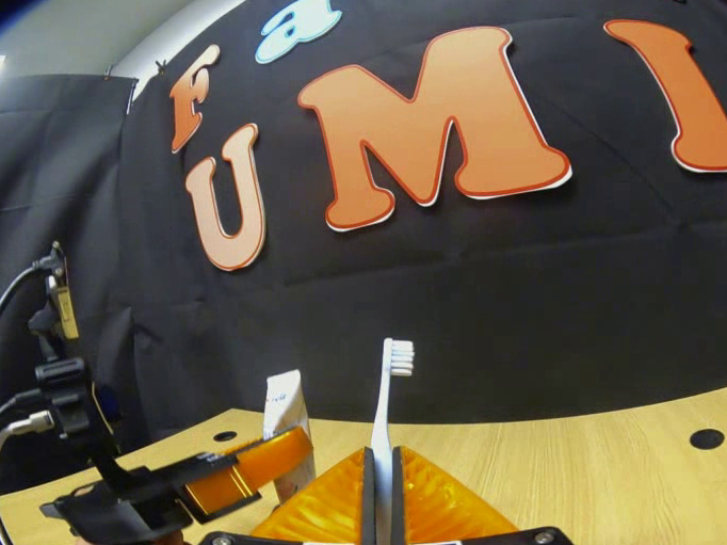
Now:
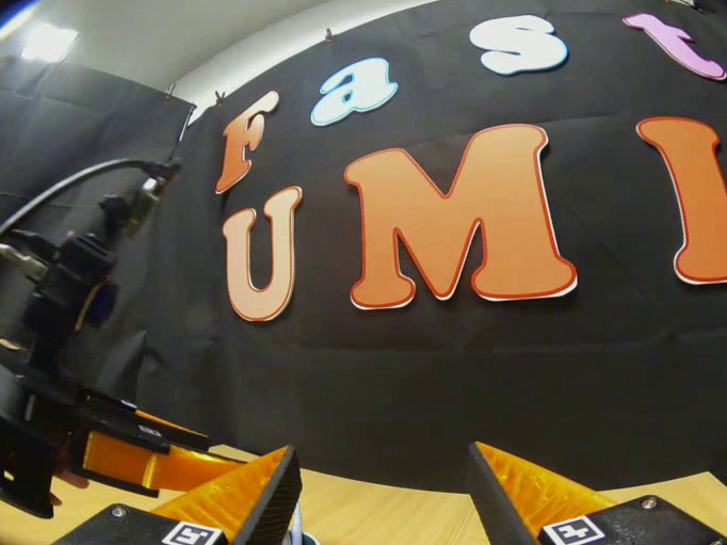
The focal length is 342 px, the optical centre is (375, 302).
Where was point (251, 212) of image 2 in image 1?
[209, 161]
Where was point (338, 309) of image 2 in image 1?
[316, 237]
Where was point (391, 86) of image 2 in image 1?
[335, 14]
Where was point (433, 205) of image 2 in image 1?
[398, 111]
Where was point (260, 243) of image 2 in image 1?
[224, 189]
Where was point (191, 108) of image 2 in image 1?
[133, 82]
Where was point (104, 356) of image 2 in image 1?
[96, 343]
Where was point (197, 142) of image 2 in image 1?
[145, 111]
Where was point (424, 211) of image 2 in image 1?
[390, 119]
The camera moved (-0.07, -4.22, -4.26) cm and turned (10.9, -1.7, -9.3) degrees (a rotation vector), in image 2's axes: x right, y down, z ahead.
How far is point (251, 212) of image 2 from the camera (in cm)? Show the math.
Match in image 1: (209, 161)
Lens distortion: too large to triangulate
Depth ≈ 79.1 cm
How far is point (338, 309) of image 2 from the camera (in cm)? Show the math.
Match in image 1: (316, 237)
Lens distortion: too large to triangulate
Depth ≈ 63.0 cm
